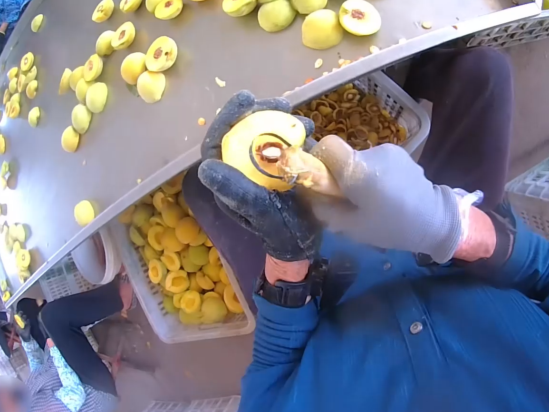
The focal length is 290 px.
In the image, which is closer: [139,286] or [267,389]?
[267,389]

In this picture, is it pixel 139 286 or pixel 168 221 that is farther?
pixel 139 286

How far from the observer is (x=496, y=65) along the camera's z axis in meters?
0.261

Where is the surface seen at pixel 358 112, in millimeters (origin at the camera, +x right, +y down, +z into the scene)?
(201, -231, 675)

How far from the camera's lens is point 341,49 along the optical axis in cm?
39.3

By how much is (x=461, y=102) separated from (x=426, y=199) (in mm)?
213

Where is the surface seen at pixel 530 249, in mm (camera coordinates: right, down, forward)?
(234, 47, 193)

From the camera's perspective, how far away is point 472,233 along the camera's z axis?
0.193m

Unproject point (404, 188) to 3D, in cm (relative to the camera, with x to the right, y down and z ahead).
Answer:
(8.9, -1.2, 18.7)

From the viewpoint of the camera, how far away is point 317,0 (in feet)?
1.215

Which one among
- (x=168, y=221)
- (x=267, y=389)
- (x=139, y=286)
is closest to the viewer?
(x=267, y=389)

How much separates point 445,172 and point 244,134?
0.965 ft

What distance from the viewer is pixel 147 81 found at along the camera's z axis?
18.93 inches

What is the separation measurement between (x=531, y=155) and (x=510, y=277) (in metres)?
0.759

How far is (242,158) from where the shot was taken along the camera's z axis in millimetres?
209

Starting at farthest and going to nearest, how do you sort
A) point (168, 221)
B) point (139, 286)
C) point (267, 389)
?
point (139, 286) > point (168, 221) > point (267, 389)

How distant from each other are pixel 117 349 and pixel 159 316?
2.175 ft

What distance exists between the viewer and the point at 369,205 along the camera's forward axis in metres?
0.193

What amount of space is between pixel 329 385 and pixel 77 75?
0.809m

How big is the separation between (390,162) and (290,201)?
7.8 centimetres

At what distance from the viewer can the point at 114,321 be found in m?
1.173

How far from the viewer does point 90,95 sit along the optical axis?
527 millimetres
